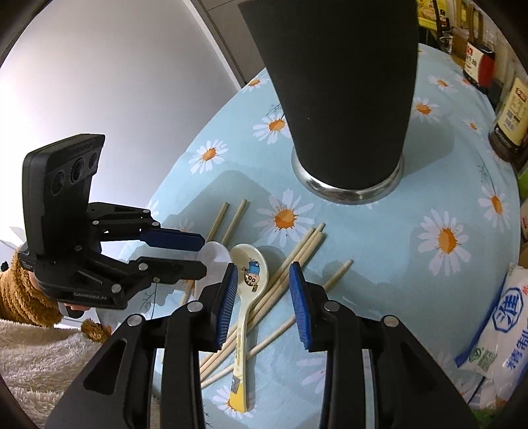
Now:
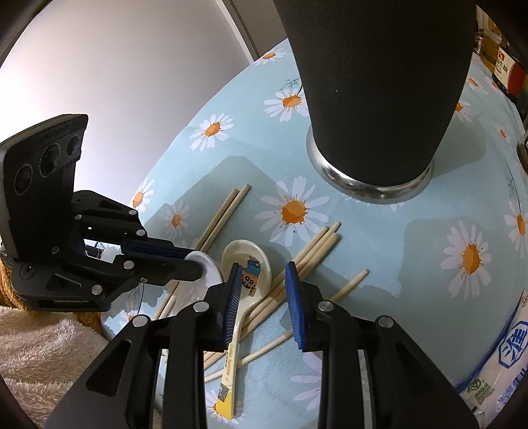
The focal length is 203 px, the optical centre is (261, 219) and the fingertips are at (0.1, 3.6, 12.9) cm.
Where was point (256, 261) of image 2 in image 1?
[256, 261]
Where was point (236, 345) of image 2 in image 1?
[244, 337]
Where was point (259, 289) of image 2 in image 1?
[260, 286]
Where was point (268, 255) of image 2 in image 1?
[265, 256]
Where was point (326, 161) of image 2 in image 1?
[309, 174]
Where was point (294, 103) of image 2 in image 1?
[279, 126]
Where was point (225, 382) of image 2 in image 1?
[236, 373]
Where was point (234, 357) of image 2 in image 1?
[243, 349]
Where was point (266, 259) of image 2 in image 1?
[263, 259]
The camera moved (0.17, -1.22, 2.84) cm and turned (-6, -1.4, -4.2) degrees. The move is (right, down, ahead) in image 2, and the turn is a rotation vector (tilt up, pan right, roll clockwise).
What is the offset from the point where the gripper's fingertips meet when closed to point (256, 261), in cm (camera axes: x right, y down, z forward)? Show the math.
Match in image 1: (256, 261)
Lens distortion: small
Corrected for the turn = (256, 261) rotated by (6, 1.4, 4.2) degrees = (259, 239)
Disparity in y = 239 − 261 = -22 px
Pixels from centre = 239 − 219 = 20 px
Depth = (focal length × move down − pixels from centre × move ahead) / disparity = (203 × (-1.22) − 20 × 2.84) / (-22) = (-247.66 − 56.8) / (-22) = -304.46 / (-22) = 13.8 cm
Right of the camera = (x − centre x) × depth / focal length = (256 − 261) × 13.8 / 203 = -0.3 cm
Down from the camera = (y − centre y) × depth / focal length = (261 − 219) × 13.8 / 203 = 2.9 cm
Offset = (right, down, depth) − fingertips = (-0.3, 2.9, 13.8) − (0.1, 3.6, 12.9) = (-0.4, -0.7, 0.9) cm
Between the fingers? maybe
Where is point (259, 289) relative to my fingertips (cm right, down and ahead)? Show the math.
Match in image 1: (260, 286)
Lens distortion: small
Corrected for the turn = (260, 286) rotated by (6, 1.4, 4.2) degrees = (261, 263)
Disparity in y = 263 − 289 = -26 px
Pixels from centre = 263 − 219 = 44 px
Depth = (focal length × move down − pixels from centre × move ahead) / disparity = (203 × (-1.22) − 44 × 2.84) / (-26) = (-247.66 − 124.96) / (-26) = -372.62 / (-26) = 14.3 cm
Right of the camera ≈ -0.2 cm
Down from the camera ≈ 5.2 cm
Offset = (right, down, depth) − fingertips = (-0.2, 5.2, 14.3) − (0.1, 3.6, 12.9) = (-0.3, 1.6, 1.4) cm
Between the fingers? no
